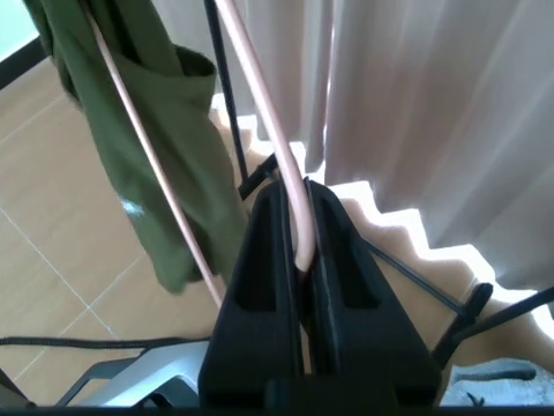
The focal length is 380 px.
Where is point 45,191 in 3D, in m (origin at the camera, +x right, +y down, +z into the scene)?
(-0.799, -0.058, 1.260)

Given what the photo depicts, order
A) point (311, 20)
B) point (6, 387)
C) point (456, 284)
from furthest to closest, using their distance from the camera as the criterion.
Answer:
point (456, 284) > point (311, 20) > point (6, 387)

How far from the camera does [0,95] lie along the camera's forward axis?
4.812ft

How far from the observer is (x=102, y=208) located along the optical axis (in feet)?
3.961

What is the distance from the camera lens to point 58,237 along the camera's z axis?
1183mm

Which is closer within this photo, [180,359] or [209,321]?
[180,359]

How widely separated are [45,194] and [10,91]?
1.819ft

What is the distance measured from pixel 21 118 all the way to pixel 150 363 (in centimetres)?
118.6

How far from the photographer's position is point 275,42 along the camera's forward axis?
30.69 inches

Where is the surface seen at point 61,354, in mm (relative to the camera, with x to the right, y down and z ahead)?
(-611, 415, 1034)

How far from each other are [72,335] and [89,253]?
24.5 centimetres

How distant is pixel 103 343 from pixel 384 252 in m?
0.827

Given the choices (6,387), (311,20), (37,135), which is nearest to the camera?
(6,387)

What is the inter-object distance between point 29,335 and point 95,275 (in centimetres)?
25.0

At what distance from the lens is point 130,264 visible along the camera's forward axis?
111.9 cm

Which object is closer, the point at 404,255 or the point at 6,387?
the point at 6,387

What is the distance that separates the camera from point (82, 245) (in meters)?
1.162

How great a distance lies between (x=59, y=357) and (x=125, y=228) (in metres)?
0.410

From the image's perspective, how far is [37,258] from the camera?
1.162 meters

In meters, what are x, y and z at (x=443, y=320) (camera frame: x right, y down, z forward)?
(0.421, 0.284, 0.950)

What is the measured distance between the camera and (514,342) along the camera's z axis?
90.7cm

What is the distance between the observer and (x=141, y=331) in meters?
1.040

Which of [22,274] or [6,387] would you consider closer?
[6,387]
